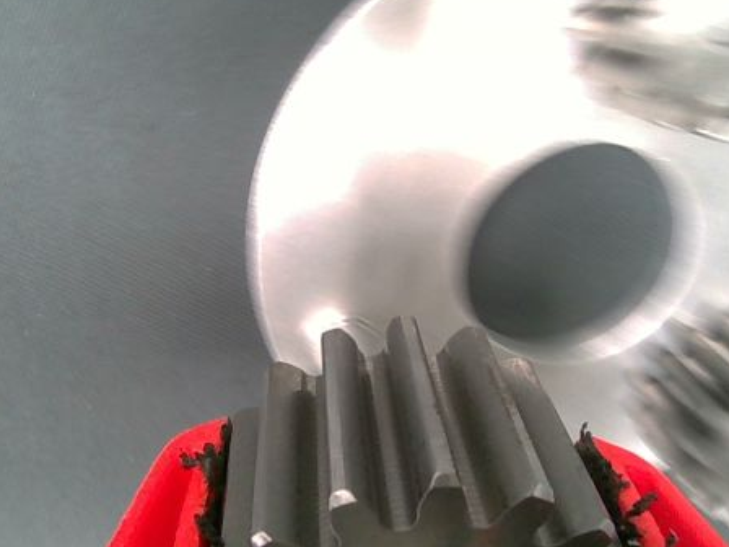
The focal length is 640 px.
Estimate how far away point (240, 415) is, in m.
0.088
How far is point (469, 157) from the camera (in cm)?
12.8
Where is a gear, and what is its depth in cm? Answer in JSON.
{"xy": [417, 525], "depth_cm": 6.6}
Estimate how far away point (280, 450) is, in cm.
7.5
